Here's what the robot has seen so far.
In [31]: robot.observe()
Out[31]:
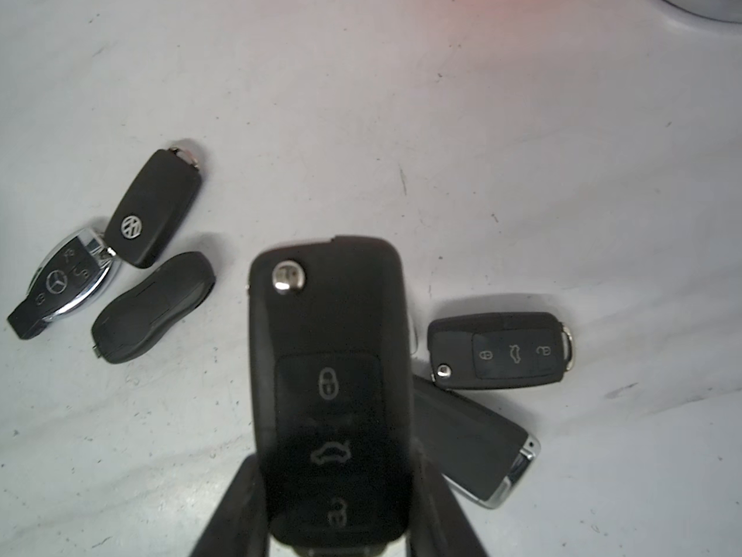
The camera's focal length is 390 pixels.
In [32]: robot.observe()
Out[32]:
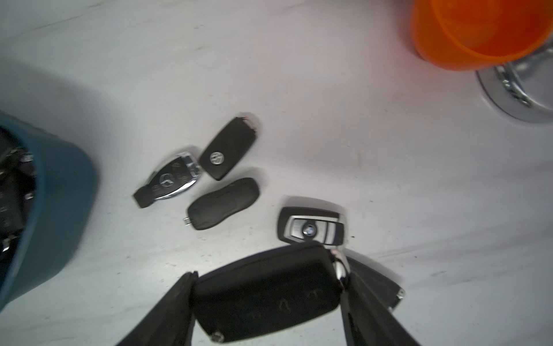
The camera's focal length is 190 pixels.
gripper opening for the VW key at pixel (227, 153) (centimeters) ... 3.5
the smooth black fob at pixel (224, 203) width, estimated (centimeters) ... 2.8
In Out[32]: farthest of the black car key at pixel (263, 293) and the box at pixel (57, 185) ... box
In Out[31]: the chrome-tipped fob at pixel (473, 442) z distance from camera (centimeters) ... 19.0
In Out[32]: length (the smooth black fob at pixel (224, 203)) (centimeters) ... 7.7
